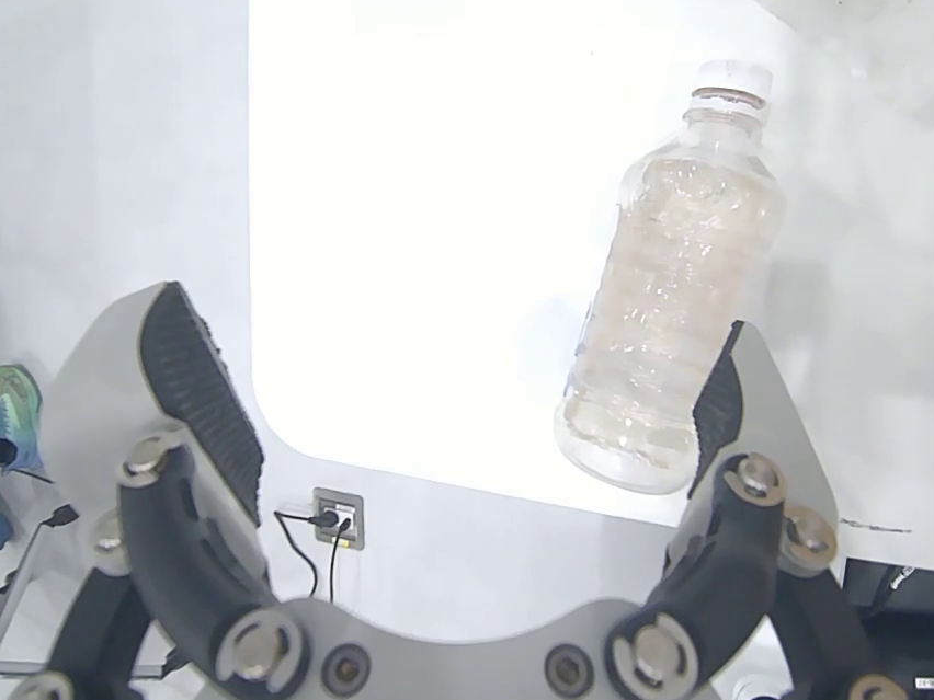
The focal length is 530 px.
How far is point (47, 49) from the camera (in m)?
1.190
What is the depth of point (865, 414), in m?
0.238
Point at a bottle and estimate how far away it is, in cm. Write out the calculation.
Location: (698, 205)
Edges: (606, 480), (749, 64)
Apparent size = √((749 − 606)² + (480 − 64)²) = 440 px
Physical size ≈ 17.9 cm
Depth = focal length × physical size ÷ apparent size = 530 × 17.9 ÷ 440 = 21.6 cm
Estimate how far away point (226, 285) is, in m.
1.078
